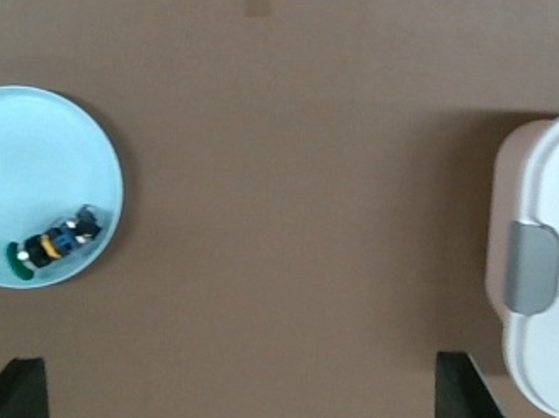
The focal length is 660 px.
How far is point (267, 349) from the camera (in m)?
0.627
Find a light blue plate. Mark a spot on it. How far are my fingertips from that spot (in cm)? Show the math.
Where the fingertips would meet: at (246, 368), depth ≈ 16.4 cm
Light blue plate: at (12, 158), depth ≈ 60.2 cm
Ahead = object depth - fingertip depth = 60.2 - 16.4 = 43.8 cm
Right of the fingertips ≈ -24.1 cm
Down from the fingertips ≈ -2.6 cm
Total distance = sqrt(ahead^2 + right^2 + down^2) = sqrt(43.8^2 + (-24.1)^2 + (-2.6)^2) = 50.1 cm
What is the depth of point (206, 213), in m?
0.614
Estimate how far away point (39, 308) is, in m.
0.618
